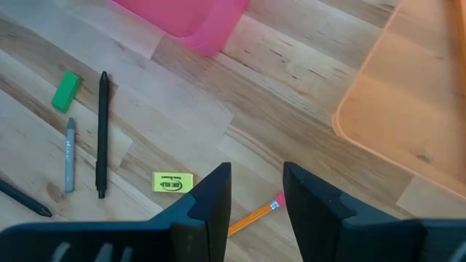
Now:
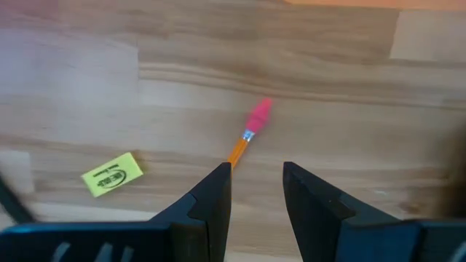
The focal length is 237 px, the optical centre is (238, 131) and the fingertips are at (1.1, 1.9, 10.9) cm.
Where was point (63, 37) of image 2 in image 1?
[196, 90]
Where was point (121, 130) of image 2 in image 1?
[195, 157]
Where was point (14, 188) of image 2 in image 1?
[109, 157]
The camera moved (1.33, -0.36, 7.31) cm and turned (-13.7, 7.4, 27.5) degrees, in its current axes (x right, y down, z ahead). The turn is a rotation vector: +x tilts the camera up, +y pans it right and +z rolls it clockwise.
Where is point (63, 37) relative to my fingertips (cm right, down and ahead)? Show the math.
In image 1: (196, 90)
Lens distortion: small
Corrected for the turn = (196, 90) rotated by (13.7, -7.4, -27.5) degrees = (131, 63)
Shift in x = 131 - 63 = 68 px
Pixels from centre = 131 - 238 = -107 px
Depth = (focal length × move right - pixels from centre × move ahead) / shift = (237 × 1.33 - (-107) × 7.31) / 68 = (315.21 - (-782.17)) / 68 = 1097.38 / 68 = 16.1 cm
Right of the camera ≈ -12.0 cm
Down from the camera ≈ -6.5 cm
Offset = (right, down, depth) - fingertips = (-12.0, -6.5, 16.1) - (1.1, 1.9, 10.9) = (-13.1, -8.4, 5.2) cm
If I closed now, would that point be between the fingertips? no
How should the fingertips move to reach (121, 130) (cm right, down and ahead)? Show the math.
In image 1: (195, 157)
Lens distortion: small
Corrected for the turn = (195, 157) rotated by (13.7, -7.4, -27.5) degrees = (168, 127)
Shift in x = 168 - 121 = 47 px
Pixels from centre = 168 - 238 = -70 px
Depth = (focal length × move right - pixels from centre × move ahead) / shift = (237 × 1.33 - (-70) × 7.31) / 47 = (315.21 - (-511.7)) / 47 = 826.91 / 47 = 17.6 cm
Right of the camera = (x - centre x) × depth / focal length = (121 - 238) × 17.6 / 237 = -8.7 cm
Down from the camera = (y - centre y) × depth / focal length = (130 - 131) × 17.6 / 237 = -0.1 cm
Offset = (right, down, depth) - fingertips = (-8.7, -0.1, 17.6) - (1.1, 1.9, 10.9) = (-9.8, -2.0, 6.7) cm
If I closed now, would that point be between the fingertips? no
